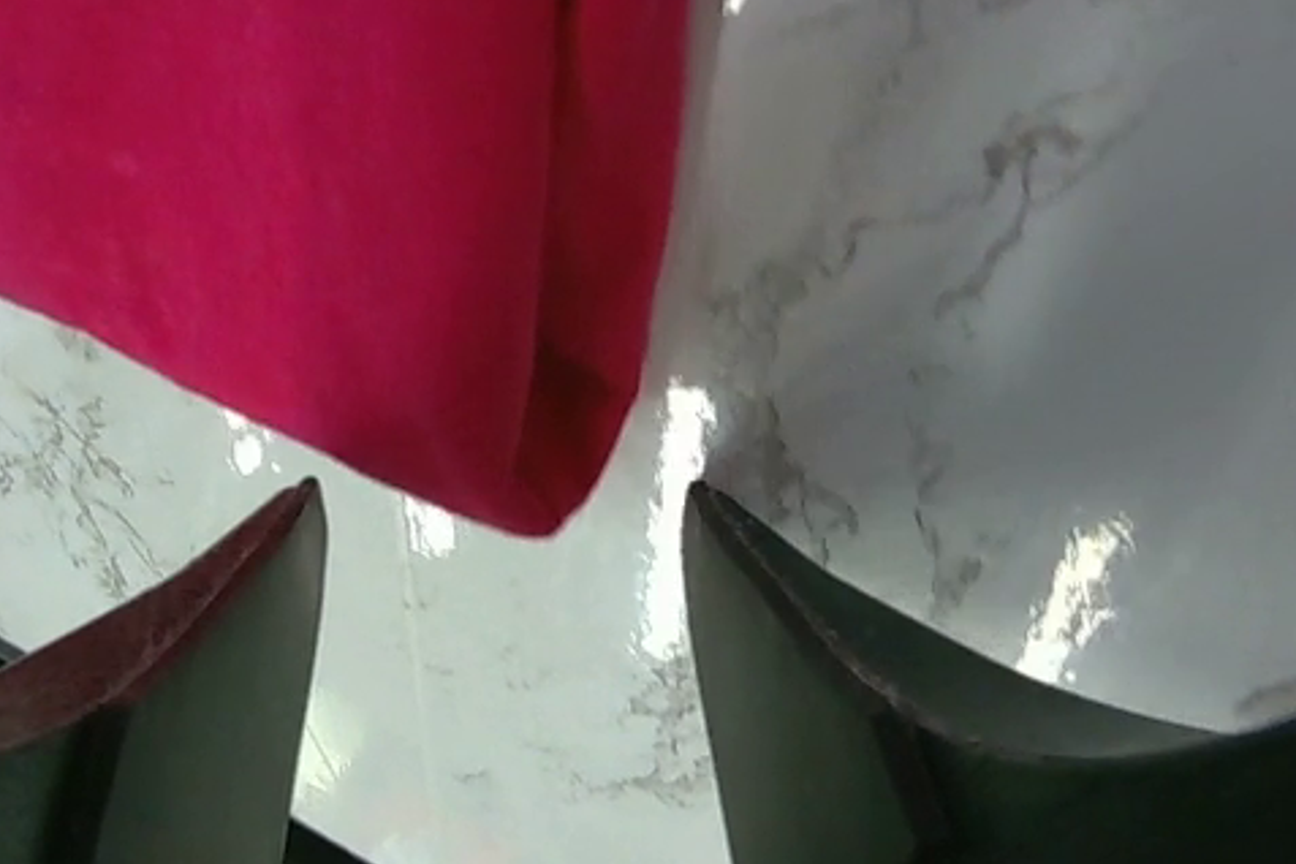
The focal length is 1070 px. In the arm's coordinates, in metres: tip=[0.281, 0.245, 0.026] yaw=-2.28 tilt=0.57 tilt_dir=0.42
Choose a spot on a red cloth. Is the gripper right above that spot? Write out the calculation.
Red cloth: at (245, 39)
Spot straight below the gripper: (557, 450)
Offset right in the image ≈ -0.028 m
Offset up in the image ≈ 0.065 m
Image right, in the arm's axes = (cos(yaw), sin(yaw)) = (cos(-2.28), sin(-2.28)) = (-0.651, -0.759)
Image up, in the arm's axes = (-sin(yaw), cos(yaw)) = (0.759, -0.651)
Move = offset right · image right + offset up · image up = -0.028 · (-0.651, -0.759) + 0.065 · (0.759, -0.651) = (0.068, -0.021) m
New position = tip + move = (0.281, 0.245) + (0.068, -0.021) = (0.349, 0.224) m
Distance to move = √(0.068² + (-0.021)²) = 0.071 m
Lined up (within 0.02 m)? 0.071 ≥ 0.02, so no
